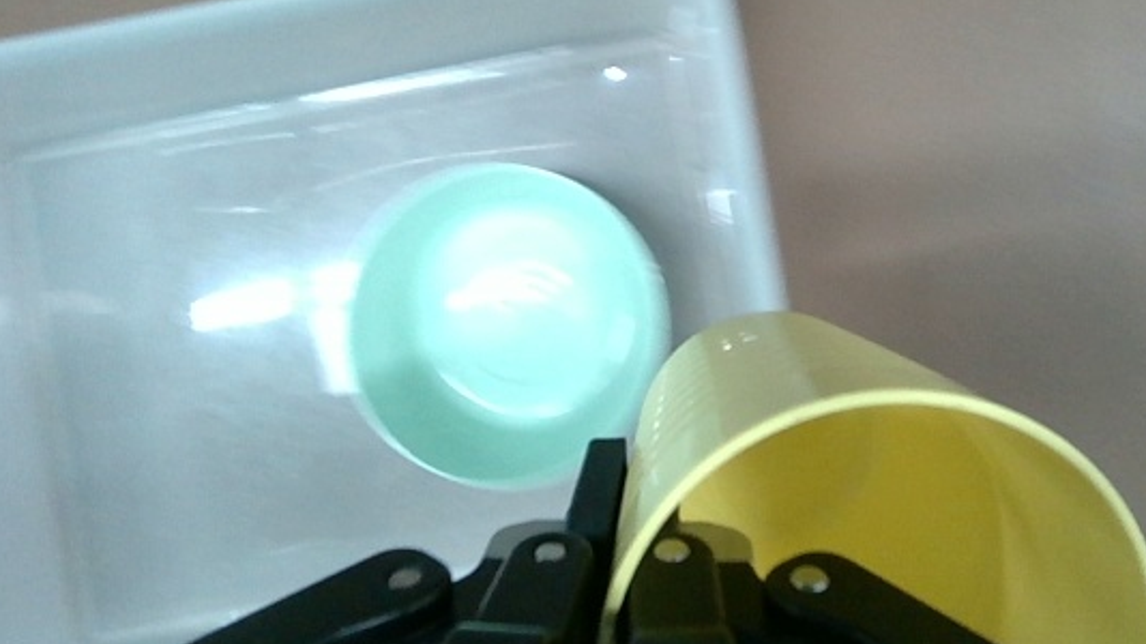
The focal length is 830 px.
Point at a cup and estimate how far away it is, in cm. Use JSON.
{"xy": [983, 503], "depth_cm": 16.9}
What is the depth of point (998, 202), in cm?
34.9
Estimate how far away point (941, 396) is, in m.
0.115
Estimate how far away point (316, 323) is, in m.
0.349
